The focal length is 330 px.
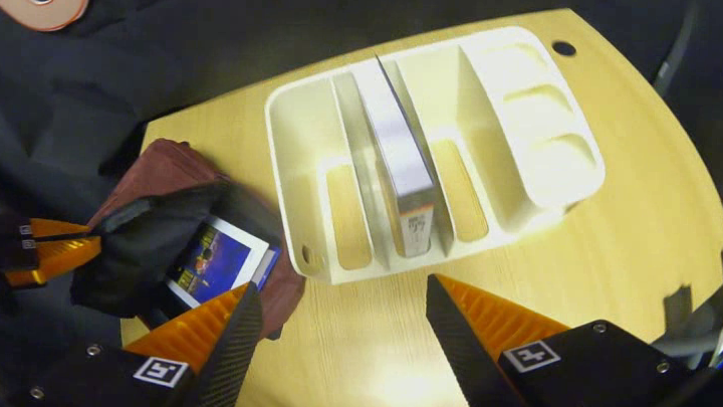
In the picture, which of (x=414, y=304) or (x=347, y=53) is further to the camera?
(x=347, y=53)

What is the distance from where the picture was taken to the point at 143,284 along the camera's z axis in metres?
0.350

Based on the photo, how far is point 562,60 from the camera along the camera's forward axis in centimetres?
48.5

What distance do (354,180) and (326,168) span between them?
5.1cm

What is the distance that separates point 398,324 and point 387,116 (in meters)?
0.322

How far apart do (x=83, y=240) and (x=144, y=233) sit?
0.284ft

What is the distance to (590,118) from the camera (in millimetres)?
436

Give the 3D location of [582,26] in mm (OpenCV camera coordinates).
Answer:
(526, -413, 496)

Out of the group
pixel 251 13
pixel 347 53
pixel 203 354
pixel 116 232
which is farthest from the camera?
pixel 347 53

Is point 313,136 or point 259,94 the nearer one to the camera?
point 313,136

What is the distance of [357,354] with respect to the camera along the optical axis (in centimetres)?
41.7

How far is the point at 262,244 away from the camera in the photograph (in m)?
0.403

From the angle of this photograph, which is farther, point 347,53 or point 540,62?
point 347,53

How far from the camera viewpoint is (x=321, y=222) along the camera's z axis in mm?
465

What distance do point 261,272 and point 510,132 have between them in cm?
34.8

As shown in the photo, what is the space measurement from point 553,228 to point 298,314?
1.301 ft

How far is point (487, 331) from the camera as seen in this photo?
0.333ft

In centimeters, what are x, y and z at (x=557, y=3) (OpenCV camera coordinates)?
(42.9, -43.4, 45.0)

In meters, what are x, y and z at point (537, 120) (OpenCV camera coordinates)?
(0.200, -0.095, 0.311)

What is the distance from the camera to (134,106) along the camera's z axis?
53.8 centimetres

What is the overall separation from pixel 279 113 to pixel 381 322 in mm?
343

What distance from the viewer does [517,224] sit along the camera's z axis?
389 millimetres

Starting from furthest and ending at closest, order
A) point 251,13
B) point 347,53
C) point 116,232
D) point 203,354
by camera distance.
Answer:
point 347,53 > point 251,13 > point 116,232 > point 203,354
